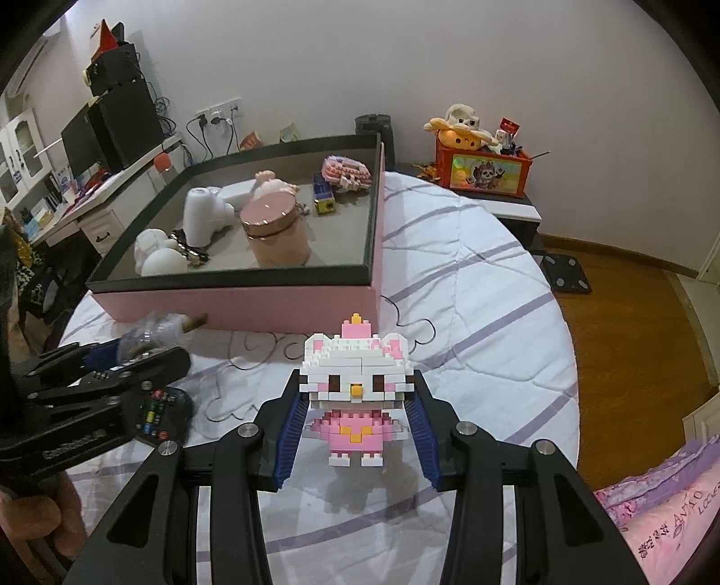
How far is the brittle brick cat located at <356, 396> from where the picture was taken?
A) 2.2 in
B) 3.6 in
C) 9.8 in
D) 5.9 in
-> B)
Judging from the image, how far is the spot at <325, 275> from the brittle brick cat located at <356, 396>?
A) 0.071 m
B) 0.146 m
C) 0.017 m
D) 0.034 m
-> A)
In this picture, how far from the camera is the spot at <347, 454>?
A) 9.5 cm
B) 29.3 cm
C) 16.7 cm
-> A)
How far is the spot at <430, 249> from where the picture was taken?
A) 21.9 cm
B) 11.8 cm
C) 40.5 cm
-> A)
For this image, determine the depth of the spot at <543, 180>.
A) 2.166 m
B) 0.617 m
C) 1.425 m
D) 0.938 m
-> D)
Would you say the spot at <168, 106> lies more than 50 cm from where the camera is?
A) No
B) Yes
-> B)
